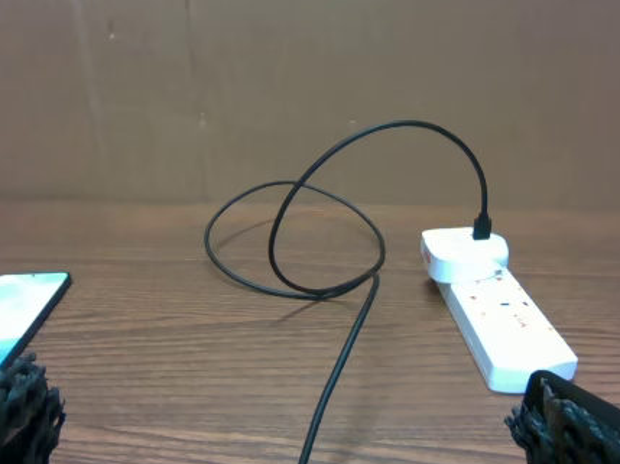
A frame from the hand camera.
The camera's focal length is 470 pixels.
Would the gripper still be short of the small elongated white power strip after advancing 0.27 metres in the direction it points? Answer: No
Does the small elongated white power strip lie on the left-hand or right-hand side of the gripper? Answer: Right
